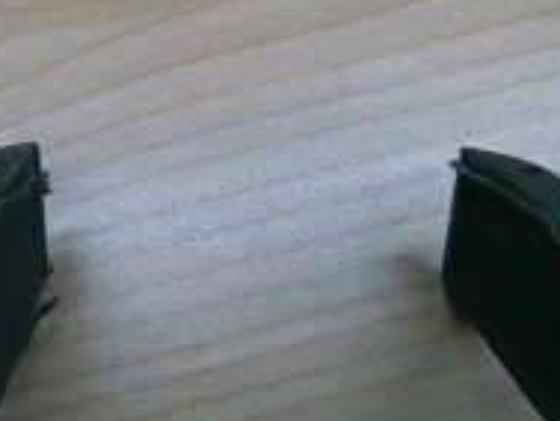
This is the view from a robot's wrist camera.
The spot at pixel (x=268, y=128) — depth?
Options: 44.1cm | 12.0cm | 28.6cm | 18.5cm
12.0cm
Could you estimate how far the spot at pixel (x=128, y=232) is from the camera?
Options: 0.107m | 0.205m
0.107m
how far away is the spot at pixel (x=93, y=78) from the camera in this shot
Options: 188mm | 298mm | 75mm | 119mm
119mm
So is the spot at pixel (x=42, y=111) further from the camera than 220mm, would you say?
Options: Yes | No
No
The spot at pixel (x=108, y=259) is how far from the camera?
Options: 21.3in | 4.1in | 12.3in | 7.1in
4.1in
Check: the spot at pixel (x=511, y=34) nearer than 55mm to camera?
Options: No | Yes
No
